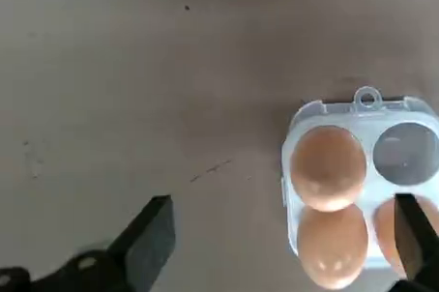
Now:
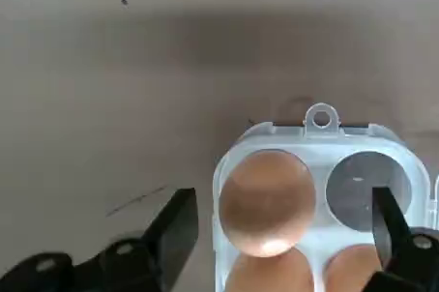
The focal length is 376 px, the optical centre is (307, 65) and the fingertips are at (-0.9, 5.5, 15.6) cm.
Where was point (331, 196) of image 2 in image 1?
[376, 158]
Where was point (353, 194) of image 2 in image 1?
[394, 155]
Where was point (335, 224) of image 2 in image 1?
[380, 180]
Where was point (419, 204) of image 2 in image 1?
out of view
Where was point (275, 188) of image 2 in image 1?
[332, 157]
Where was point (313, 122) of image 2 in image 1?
[361, 102]
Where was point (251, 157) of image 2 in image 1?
[310, 133]
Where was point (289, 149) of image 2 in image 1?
[341, 125]
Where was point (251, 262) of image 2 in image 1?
[319, 216]
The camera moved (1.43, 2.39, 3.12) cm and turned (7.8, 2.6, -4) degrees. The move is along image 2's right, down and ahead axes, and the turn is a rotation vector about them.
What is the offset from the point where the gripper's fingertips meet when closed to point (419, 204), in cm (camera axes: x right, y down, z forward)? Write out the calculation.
In image 1: out of view, so can't triangulate
Depth ≈ 17.6 cm
Right of the camera = (x - centre x) · depth / focal length = (419 - 307) · 17.6 / 376 = 5.2 cm
Down from the camera = (y - centre y) · depth / focal length = (204 - 65) · 17.6 / 376 = 6.5 cm
Offset = (right, down, depth) - fingertips = (5.2, 6.5, 17.6) - (-0.9, 5.5, 15.6) = (6.1, 1.0, 2.0) cm
Between the fingers? no
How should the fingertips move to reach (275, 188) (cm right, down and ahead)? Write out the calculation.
In image 1: (332, 157)
Lens distortion: small
With the camera's turn undone = (332, 157) rotated by (-7.8, -2.6, 4) degrees = (307, 214)
Disparity in x = 307 - 275 = 32 px
Pixels from centre = 307 - 307 = 0 px
Depth = (focal length · move right - pixels from centre · move ahead) / disparity = (376 · 1.43 - 0 · 3.12) / 32 = (537.68 - 0) / 32 = 537.68 / 32 = 16.8 cm
Right of the camera = (x - centre x) · depth / focal length = (275 - 307) · 16.8 / 376 = -1.4 cm
Down from the camera = (y - centre y) · depth / focal length = (188 - 65) · 16.8 / 376 = 5.5 cm
Offset = (right, down, depth) - fingertips = (-1.4, 5.5, 16.8) - (-0.9, 5.5, 15.6) = (-0.5, 0.0, 1.2) cm
Between the fingers? maybe
